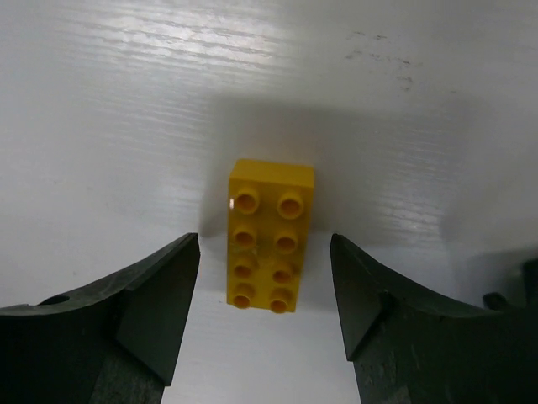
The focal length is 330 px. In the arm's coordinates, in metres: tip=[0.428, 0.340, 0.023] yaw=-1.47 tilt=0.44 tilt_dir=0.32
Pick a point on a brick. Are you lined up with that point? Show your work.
Brick: at (271, 234)
Spot straight below the gripper: (263, 241)
Gap right in the picture ≈ 0.006 m
Gap up in the picture ≈ 0.016 m
Picture right, in the arm's axes = (cos(yaw), sin(yaw)) = (cos(-1.47), sin(-1.47)) = (0.101, -0.995)
Picture up, in the arm's axes = (-sin(yaw), cos(yaw)) = (0.995, 0.101)
Move = gap right × picture right + gap up × picture up = 0.006 × (0.101, -0.995) + 0.016 × (0.995, 0.101) = (0.017, -0.004) m
New position = tip + move = (0.428, 0.340) + (0.017, -0.004) = (0.445, 0.336) m
Length of the move = √(0.017² + (-0.004)²) = 0.017 m
Lined up (within 0.02 m)? 0.017 < 0.02, so yes
